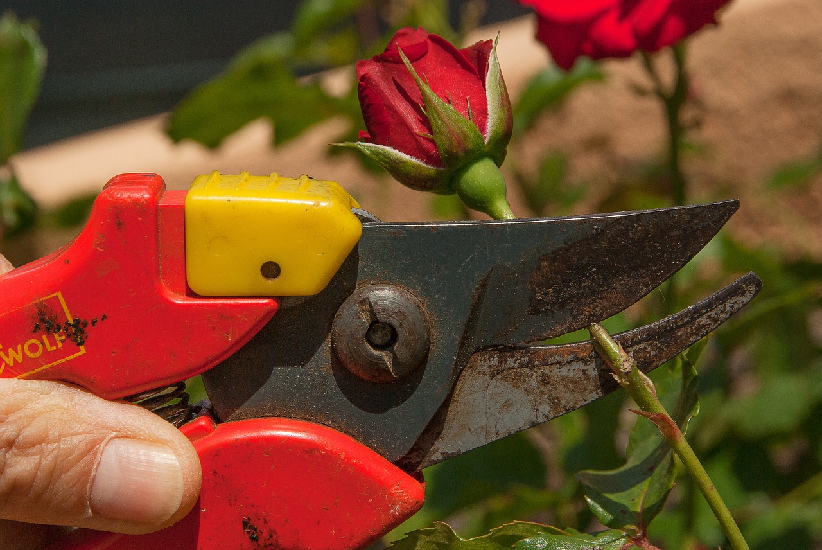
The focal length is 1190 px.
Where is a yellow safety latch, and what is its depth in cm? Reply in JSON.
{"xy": [266, 234], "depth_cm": 21.3}
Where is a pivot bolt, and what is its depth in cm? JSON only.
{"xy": [381, 333], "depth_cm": 22.1}
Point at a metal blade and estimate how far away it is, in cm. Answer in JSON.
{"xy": [454, 308], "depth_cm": 22.1}
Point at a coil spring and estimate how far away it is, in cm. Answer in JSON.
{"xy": [166, 403], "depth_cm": 23.3}
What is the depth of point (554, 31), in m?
0.268
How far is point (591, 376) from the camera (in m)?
0.222
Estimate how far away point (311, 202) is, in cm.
21.1
